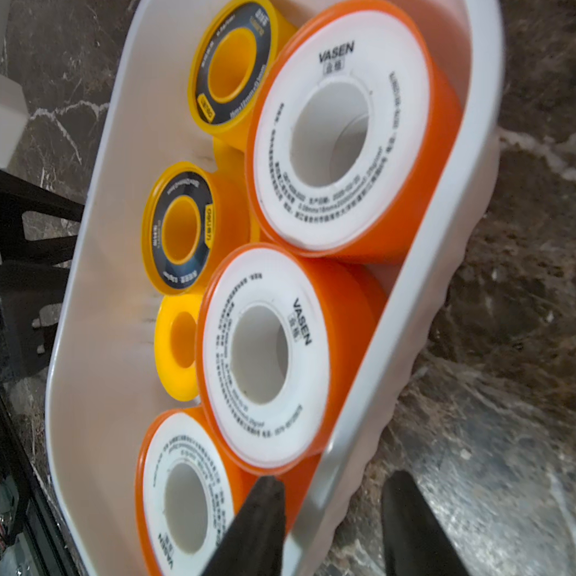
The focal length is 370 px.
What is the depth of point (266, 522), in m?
0.076
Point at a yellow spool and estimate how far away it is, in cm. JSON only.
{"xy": [178, 308], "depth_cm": 19.5}
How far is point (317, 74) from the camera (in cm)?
11.8
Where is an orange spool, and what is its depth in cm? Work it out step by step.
Location: (288, 313)
Opposite edges: (229, 456), (311, 259)
Size in the image = sqrt((311 - 229)**2 + (456 - 259)**2) = 213 px
Real size ~ 7.2 cm
Distance from the camera = focal length * real size / size in the image = 370 * 7.2 / 213 = 12.5 cm
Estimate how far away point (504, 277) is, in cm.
13.2
